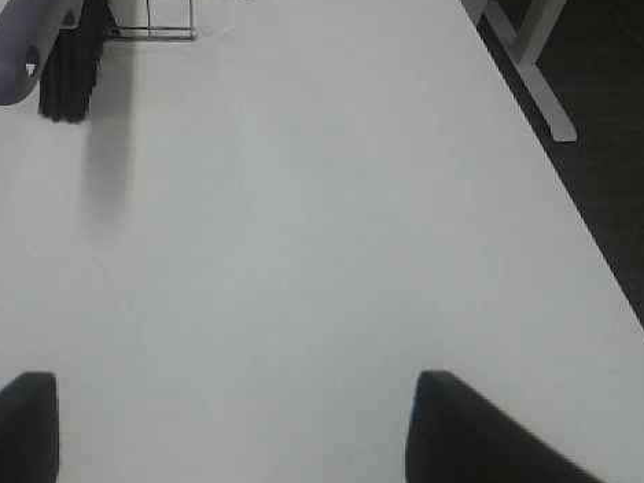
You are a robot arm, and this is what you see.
If the jaws kept going straight ahead, would they pass within 2 inches of the dustpan handle? (yes/no) No.
What's the remaining forward stroke to the dustpan handle? Measure in inches. A rough figure will do. 12 inches forward.
